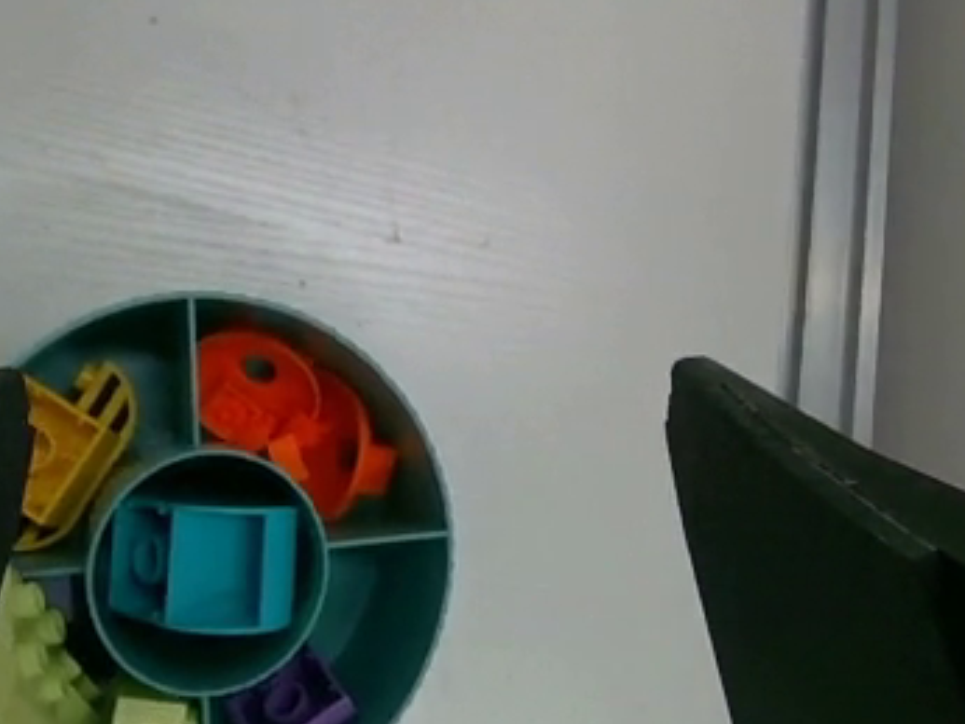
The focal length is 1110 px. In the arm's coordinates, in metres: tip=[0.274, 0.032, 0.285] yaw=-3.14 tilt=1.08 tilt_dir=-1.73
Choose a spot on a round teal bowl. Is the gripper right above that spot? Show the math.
Round teal bowl: at (370, 571)
Where the gripper would land: (202, 423)
Offset right in the picture ≈ 0.067 m
Offset up in the picture ≈ -0.049 m
Picture right, in the arm's axes = (cos(yaw), sin(yaw)) = (cos(-3.14), sin(-3.14)) = (-1.000, -0.002)
Picture up, in the arm's axes = (-sin(yaw), cos(yaw)) = (0.002, -1.000)
Move = offset right * picture right + offset up * picture up = 0.067 * (-1.000, -0.002) + (-0.049) * (0.002, -1.000) = (-0.067, 0.049) m
Target = tip + move = (0.274, 0.032) + (-0.067, 0.049) = (0.207, 0.081) m
Length of the move = sqrt((-0.067)^2 + 0.049^2) = 0.083 m
Lined up (within 0.02 m)? 0.083 >= 0.02, so no
